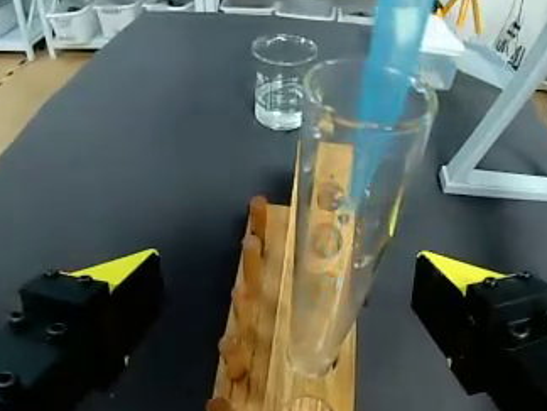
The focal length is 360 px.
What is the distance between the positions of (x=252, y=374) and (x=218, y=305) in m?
0.061

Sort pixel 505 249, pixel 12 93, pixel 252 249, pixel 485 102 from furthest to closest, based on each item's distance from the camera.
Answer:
1. pixel 12 93
2. pixel 485 102
3. pixel 505 249
4. pixel 252 249

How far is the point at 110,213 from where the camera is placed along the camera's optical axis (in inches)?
11.28

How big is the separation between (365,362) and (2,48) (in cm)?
301.8

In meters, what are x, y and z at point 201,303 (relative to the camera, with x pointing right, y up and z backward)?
(-0.050, -0.071, -0.243)

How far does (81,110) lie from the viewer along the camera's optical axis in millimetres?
379

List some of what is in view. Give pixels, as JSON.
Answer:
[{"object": "beaker", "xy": [284, 78]}, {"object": "test tube", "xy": [350, 229]}]

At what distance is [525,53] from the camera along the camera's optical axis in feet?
6.448

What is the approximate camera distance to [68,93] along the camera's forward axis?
1.313 ft

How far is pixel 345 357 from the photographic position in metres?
0.139

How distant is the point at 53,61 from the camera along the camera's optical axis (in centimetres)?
193.9

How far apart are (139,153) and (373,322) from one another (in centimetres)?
26.2

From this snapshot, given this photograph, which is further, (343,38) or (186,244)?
(343,38)

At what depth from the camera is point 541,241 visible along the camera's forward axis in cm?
26.8

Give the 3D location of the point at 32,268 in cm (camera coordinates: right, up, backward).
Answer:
(-19.7, -6.2, -24.4)

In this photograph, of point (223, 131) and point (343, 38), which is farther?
point (343, 38)

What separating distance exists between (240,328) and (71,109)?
34.1 cm

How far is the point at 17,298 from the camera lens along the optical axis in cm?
22.5
